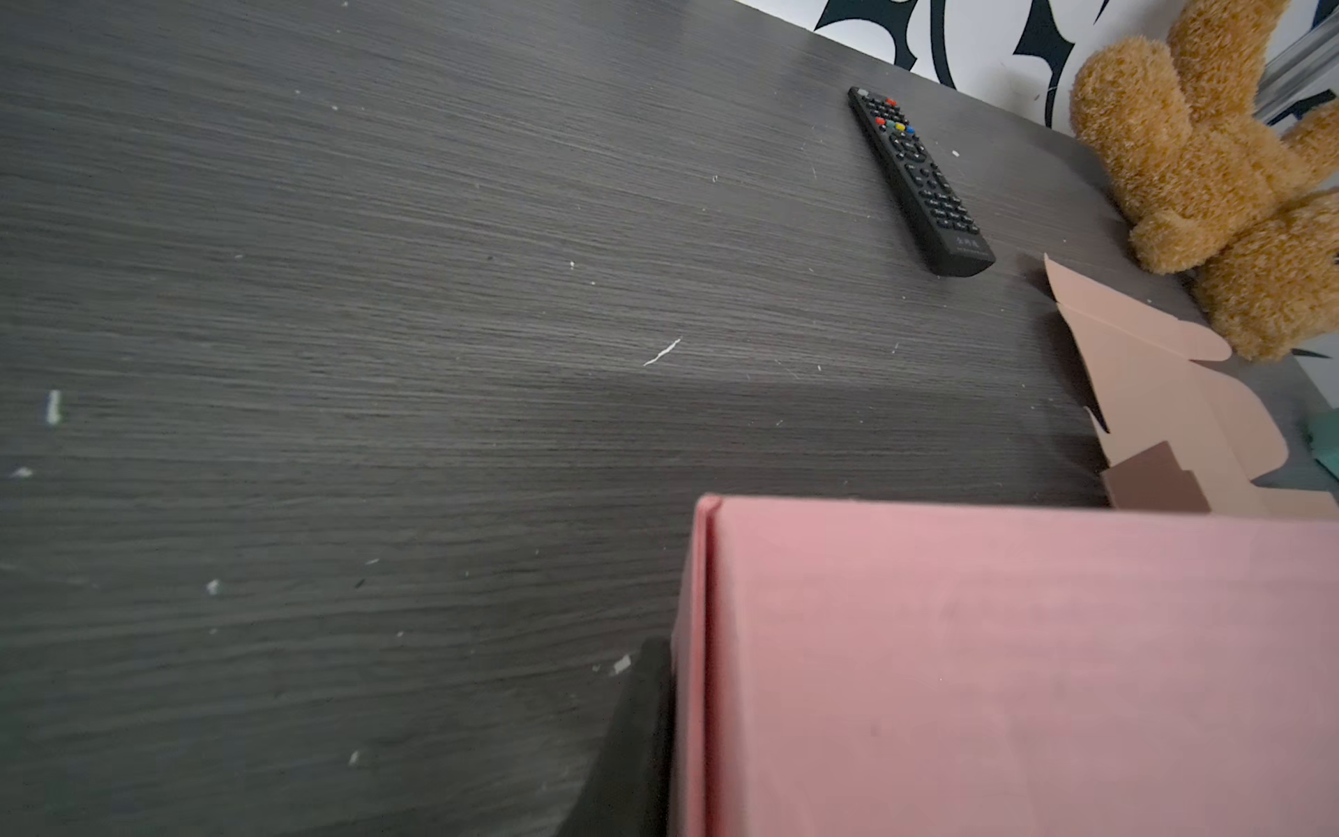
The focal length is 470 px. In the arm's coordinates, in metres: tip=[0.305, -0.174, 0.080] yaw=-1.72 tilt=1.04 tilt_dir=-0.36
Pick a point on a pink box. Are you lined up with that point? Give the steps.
Pink box: at (1015, 653)
Going straight down, the gripper lands at: (609, 680)
Error right in the image ≈ 0.025 m
Error up in the image ≈ 0.000 m
Image right, in the arm's axes = (cos(yaw), sin(yaw)) = (cos(-1.72), sin(-1.72)) = (-0.149, -0.989)
Image up, in the arm's axes = (-sin(yaw), cos(yaw)) = (0.989, -0.149)
Move = error right · image right + error up · image up = 0.025 · (-0.149, -0.989) + 0.000 · (0.989, -0.149) = (-0.004, -0.025) m
New position = tip + move = (0.305, -0.174) + (-0.004, -0.025) = (0.301, -0.199) m
Length of the move = √((-0.004)² + (-0.025)²) = 0.025 m
Lined up (within 0.02 m)? 0.025 ≥ 0.02, so no
